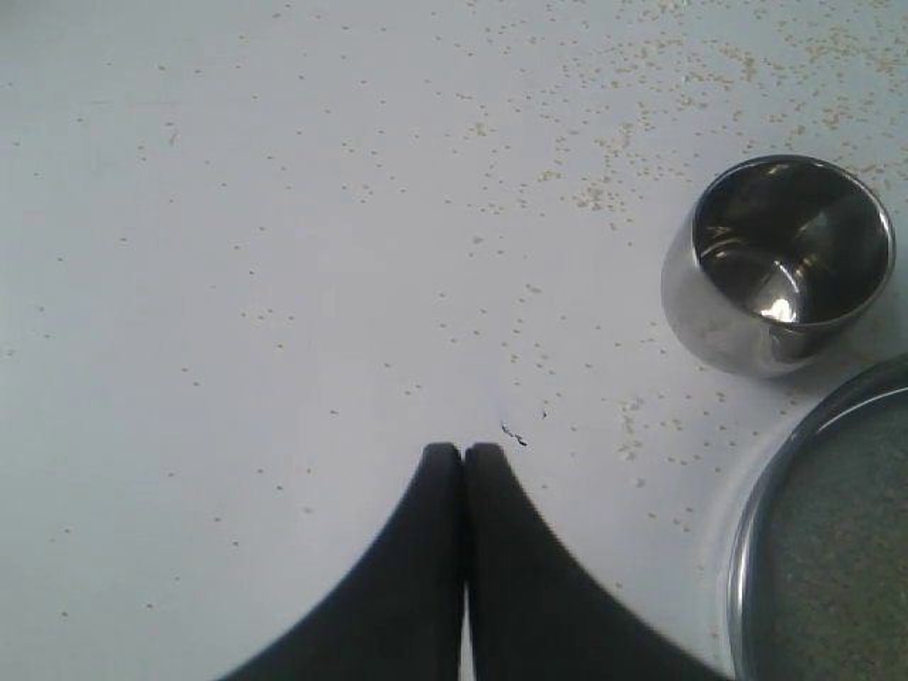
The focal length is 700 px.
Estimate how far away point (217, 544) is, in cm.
30.8
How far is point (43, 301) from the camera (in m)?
0.365
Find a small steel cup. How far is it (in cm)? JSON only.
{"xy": [781, 256], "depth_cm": 30.4}
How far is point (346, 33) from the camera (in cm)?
40.8
